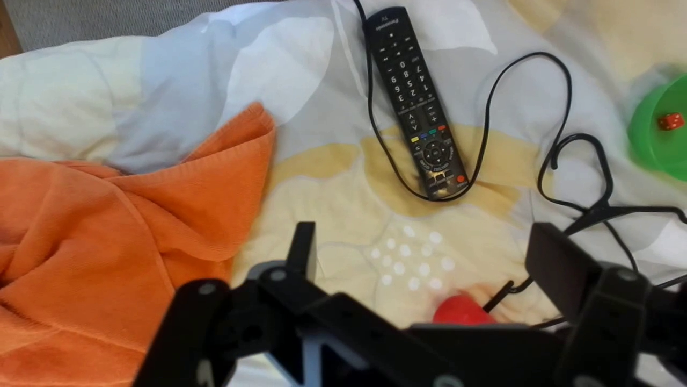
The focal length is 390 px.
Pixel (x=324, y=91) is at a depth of 17.2in.
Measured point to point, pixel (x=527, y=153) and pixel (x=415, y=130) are 5.3in apart.
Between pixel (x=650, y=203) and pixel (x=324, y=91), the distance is 15.7in.
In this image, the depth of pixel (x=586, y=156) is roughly 17.8in.
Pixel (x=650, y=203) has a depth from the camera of 18.1in.
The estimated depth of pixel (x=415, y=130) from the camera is 17.2in.
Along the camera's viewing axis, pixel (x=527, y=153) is 17.8in out.
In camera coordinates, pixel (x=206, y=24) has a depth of 17.6in.
